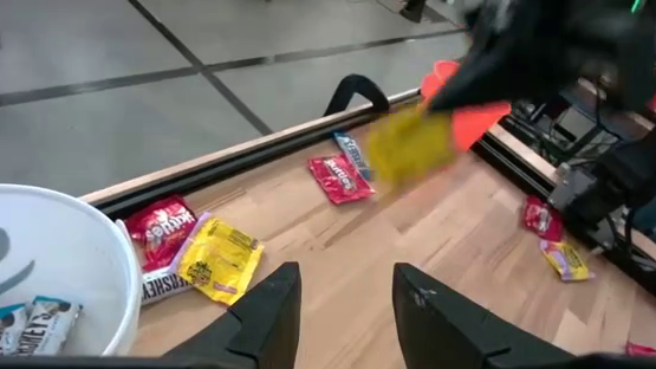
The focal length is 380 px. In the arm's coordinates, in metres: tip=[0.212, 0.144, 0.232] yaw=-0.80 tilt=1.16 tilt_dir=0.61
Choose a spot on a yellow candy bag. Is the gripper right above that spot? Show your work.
Yellow candy bag: at (216, 259)
Where the gripper would land: below the image
Gap right in the image ~ -0.034 m
Gap up in the image ~ 0.168 m
Image right, in the arm's axes = (cos(yaw), sin(yaw)) = (cos(-0.80), sin(-0.80)) = (0.697, -0.717)
Image up, in the arm's axes = (-sin(yaw), cos(yaw)) = (0.717, 0.697)
Move = gap right * image right + gap up * image up = -0.034 * (0.697, -0.717) + 0.168 * (0.717, 0.697) = (0.097, 0.141) m
Goal = tip + move = (0.212, 0.144) + (0.097, 0.141) = (0.309, 0.285) m
Length of the move = sqrt(0.097**2 + 0.141**2) = 0.171 m
Lined up (within 0.02 m)? 0.171 >= 0.02, so no
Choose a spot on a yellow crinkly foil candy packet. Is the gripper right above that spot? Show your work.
Yellow crinkly foil candy packet: at (409, 147)
Where the gripper would land: below the image
Gap right in the image ~ 0.087 m
Gap up in the image ~ 0.184 m
Image right, in the arm's axes = (cos(yaw), sin(yaw)) = (cos(-0.80), sin(-0.80)) = (0.697, -0.717)
Image up, in the arm's axes = (-sin(yaw), cos(yaw)) = (0.717, 0.697)
Move = gap right * image right + gap up * image up = 0.087 * (0.697, -0.717) + 0.184 * (0.717, 0.697) = (0.193, 0.066) m
Goal = tip + move = (0.212, 0.144) + (0.193, 0.066) = (0.405, 0.210) m
Length of the move = sqrt(0.193**2 + 0.066**2) = 0.204 m
Lined up (within 0.02 m)? 0.204 >= 0.02, so no
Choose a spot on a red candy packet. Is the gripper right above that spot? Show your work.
Red candy packet: at (341, 181)
Where the gripper would land: below the image
Gap right in the image ~ 0.103 m
Gap up in the image ~ 0.336 m
Image right, in the arm's axes = (cos(yaw), sin(yaw)) = (cos(-0.80), sin(-0.80)) = (0.697, -0.717)
Image up, in the arm's axes = (-sin(yaw), cos(yaw)) = (0.717, 0.697)
Move = gap right * image right + gap up * image up = 0.103 * (0.697, -0.717) + 0.336 * (0.717, 0.697) = (0.313, 0.160) m
Goal = tip + move = (0.212, 0.144) + (0.313, 0.160) = (0.525, 0.304) m
Length of the move = sqrt(0.313**2 + 0.160**2) = 0.352 m
Lined up (within 0.02 m)? 0.352 >= 0.02, so no
